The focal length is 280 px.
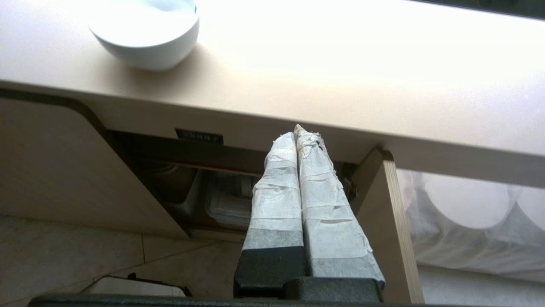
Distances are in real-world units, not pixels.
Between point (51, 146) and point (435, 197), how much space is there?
0.933 meters

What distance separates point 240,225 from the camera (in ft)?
3.378

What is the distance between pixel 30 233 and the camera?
1.130 metres

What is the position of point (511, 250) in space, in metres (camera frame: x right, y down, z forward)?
(0.747, 0.298, 0.854)

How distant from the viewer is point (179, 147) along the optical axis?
76.4 centimetres

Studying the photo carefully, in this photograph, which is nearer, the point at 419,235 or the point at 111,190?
the point at 111,190

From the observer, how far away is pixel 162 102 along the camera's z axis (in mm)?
310

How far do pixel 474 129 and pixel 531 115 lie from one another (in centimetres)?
9.6

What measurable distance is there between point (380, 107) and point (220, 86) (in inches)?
7.68

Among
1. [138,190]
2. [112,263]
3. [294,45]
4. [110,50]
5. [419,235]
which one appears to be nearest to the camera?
[110,50]

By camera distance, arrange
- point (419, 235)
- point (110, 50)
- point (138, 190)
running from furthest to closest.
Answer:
point (419, 235)
point (138, 190)
point (110, 50)

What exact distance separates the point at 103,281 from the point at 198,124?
2.553ft

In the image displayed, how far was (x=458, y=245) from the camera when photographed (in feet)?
2.832

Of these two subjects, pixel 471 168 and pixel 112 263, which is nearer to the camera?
pixel 471 168

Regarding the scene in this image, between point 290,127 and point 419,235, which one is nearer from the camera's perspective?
point 290,127

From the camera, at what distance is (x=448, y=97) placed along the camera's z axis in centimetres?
35.4

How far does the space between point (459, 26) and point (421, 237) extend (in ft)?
2.016

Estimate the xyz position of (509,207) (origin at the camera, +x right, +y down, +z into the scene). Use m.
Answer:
(0.725, 0.161, 0.836)

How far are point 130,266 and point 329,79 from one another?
1.166 m

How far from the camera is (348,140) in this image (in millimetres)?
358

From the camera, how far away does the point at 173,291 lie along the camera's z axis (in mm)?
845

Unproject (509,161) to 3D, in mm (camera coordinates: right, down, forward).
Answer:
(311, 8, 359)

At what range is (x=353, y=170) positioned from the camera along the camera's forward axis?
17.72 inches
